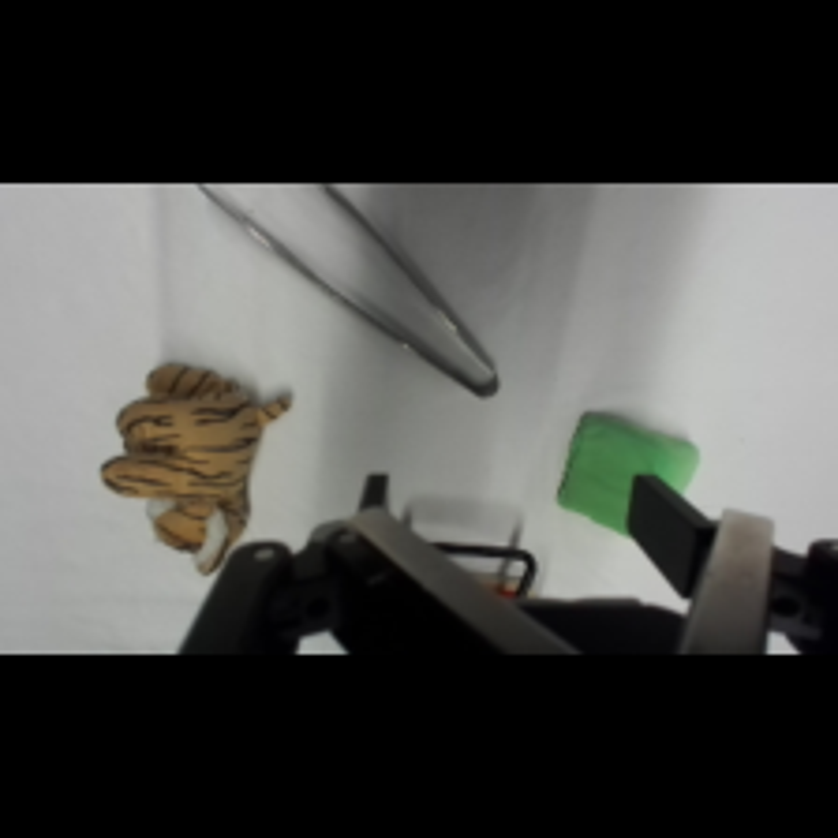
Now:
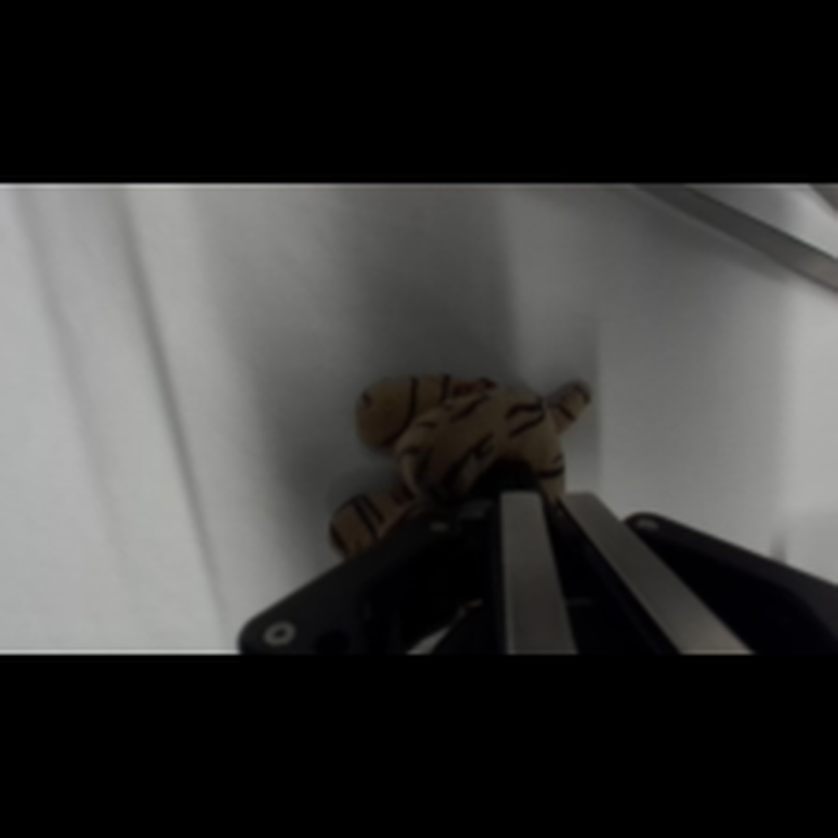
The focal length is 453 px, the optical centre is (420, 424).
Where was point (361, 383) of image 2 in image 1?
[163, 363]
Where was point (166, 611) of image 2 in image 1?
[25, 468]
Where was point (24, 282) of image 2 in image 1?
out of view
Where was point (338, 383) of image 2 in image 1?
[150, 360]
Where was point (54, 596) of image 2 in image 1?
out of view
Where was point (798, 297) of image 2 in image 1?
[429, 374]
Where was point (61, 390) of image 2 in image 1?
out of view
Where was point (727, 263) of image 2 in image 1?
[390, 346]
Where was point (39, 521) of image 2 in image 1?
out of view
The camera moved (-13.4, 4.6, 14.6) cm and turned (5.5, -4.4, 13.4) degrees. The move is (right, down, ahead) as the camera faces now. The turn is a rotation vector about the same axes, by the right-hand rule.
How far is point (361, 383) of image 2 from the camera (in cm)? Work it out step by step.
In image 1: (163, 363)
Lens distortion: small
Without the rotation = (163, 363) rotated by (-5.5, 4.4, -13.4) degrees = (206, 463)
Disparity in x = 206 − 361 = -155 px
Pixels from centre = 206 − 420 = -214 px
Depth = (focal length × move right − pixels from centre × move ahead) / disparity = (453 × (-13.4) − (-214) × 14.6) / (-155) = (-6070.2 − (-3124.4)) / (-155) = -2945.8 / (-155) = 19.0 cm
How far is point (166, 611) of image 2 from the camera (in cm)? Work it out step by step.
In image 1: (25, 468)
Lens distortion: small
Without the rotation = (25, 468) rotated by (-5.5, 4.4, -13.4) degrees = (99, 592)
Disparity in x = 99 − 166 = -67 px
Pixels from centre = 99 − 420 = -321 px
Depth = (focal length × move right − pixels from centre × move ahead) / disparity = (453 × (-13.4) − (-321) × 14.6) / (-67) = (-6070.2 − (-4686.6)) / (-67) = -1383.6 / (-67) = 20.7 cm
